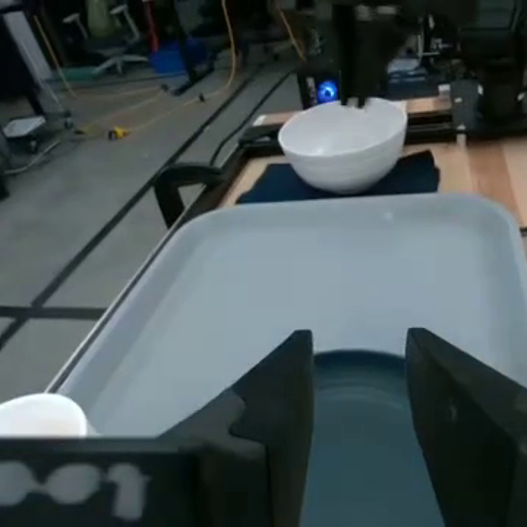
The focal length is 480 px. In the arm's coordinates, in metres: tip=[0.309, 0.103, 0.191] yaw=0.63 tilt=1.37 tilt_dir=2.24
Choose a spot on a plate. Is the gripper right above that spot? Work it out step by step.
Plate: pixel (362, 407)
Going straight down, the gripper lands: below the picture
Gap right in the picture ≈ -0.015 m
Gap up in the picture ≈ 0.142 m
Picture right, in the arm's axes = (cos(yaw), sin(yaw)) = (cos(0.63), sin(0.63)) = (0.808, 0.589)
Picture up, in the arm's axes = (-sin(yaw), cos(yaw)) = (-0.589, 0.808)
Move = gap right × picture right + gap up × picture up = -0.015 × (0.808, 0.589) + 0.142 × (-0.589, 0.808) = (-0.096, 0.106) m
New position = tip + move = (0.309, 0.103) + (-0.096, 0.106) = (0.213, 0.209) m
Distance to move = √((-0.096)² + 0.106²) = 0.143 m
Lined up (within 0.02 m)? 0.143 ≥ 0.02, so no
